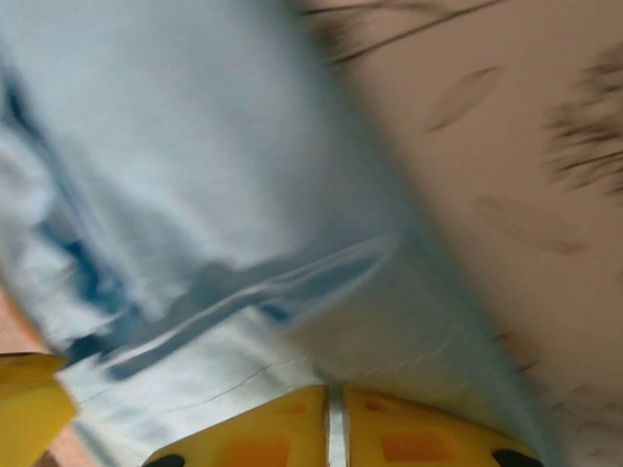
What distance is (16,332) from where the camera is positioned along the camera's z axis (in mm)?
319

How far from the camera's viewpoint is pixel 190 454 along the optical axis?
0.064 meters

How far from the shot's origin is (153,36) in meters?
0.082

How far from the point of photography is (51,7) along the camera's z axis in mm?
96

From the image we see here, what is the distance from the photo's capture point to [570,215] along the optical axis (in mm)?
53

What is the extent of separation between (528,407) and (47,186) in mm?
144

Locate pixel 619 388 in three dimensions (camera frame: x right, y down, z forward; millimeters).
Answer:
(44, 22, 59)

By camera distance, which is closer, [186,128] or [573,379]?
[573,379]

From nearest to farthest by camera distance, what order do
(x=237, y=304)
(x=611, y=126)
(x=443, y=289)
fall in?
(x=611, y=126), (x=443, y=289), (x=237, y=304)

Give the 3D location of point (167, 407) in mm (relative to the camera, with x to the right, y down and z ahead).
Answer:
(-49, 59, 148)

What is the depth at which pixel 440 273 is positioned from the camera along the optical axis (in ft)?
0.226

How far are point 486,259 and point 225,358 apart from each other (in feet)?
0.236

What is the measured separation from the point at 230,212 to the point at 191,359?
0.170ft

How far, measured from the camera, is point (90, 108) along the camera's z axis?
10.5cm

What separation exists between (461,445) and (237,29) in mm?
73

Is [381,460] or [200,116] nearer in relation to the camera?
[381,460]

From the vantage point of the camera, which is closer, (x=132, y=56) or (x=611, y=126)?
(x=611, y=126)

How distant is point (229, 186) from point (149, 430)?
0.132 metres

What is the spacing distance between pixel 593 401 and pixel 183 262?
0.288 feet

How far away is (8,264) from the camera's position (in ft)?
0.751

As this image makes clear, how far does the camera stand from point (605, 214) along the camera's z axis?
0.165 ft

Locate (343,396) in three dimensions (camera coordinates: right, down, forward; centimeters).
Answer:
(0.7, 3.4, 8.9)

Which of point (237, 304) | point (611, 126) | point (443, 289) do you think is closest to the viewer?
point (611, 126)
